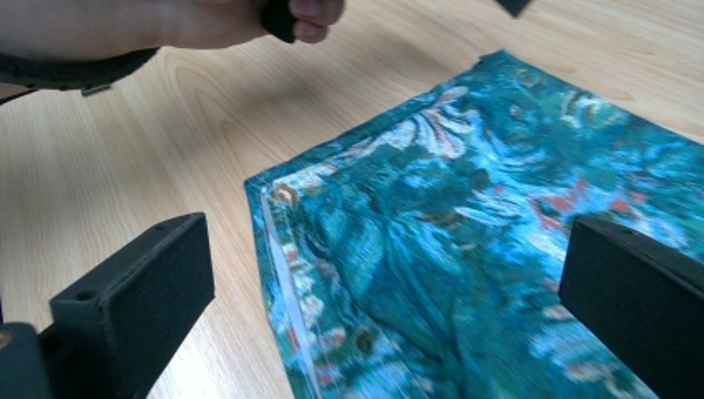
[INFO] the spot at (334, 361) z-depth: 0.143 m.
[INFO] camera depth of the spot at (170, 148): 0.230 m.
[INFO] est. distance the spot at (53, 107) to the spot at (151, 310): 0.283 m.
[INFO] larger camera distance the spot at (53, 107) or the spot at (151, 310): The spot at (53, 107).
